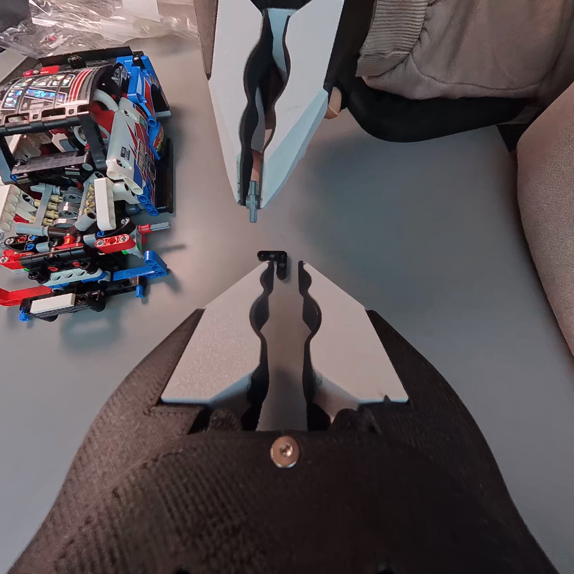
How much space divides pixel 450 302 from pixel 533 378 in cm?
6.1

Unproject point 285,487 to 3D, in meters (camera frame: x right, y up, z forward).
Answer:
(0.000, -0.038, 0.045)

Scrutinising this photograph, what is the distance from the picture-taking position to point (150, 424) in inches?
2.29

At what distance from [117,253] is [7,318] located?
0.091m

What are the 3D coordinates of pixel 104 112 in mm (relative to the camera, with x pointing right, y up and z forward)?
(-150, 143, 198)

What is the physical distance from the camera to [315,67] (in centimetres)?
11.9

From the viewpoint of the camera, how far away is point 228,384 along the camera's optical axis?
2.65 inches

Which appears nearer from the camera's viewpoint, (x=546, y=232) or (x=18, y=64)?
(x=546, y=232)

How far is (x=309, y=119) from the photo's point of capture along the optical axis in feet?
0.406

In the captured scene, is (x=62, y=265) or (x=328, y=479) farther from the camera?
(x=62, y=265)

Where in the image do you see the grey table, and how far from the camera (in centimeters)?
(388, 233), 19.8 centimeters

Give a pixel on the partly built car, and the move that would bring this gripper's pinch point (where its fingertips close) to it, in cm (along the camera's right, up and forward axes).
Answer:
(87, 155), offset (-14.5, 8.1, 2.2)

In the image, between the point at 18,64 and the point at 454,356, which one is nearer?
the point at 454,356

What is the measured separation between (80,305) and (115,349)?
36 mm

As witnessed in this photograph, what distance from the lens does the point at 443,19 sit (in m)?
0.188

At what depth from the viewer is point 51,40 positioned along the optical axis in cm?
33.4

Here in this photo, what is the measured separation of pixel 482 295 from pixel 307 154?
19.7 centimetres

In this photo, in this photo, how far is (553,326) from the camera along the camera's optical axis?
0.160 meters

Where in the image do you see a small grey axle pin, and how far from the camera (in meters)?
(253, 203), 0.137 meters

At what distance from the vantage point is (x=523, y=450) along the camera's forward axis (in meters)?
0.132
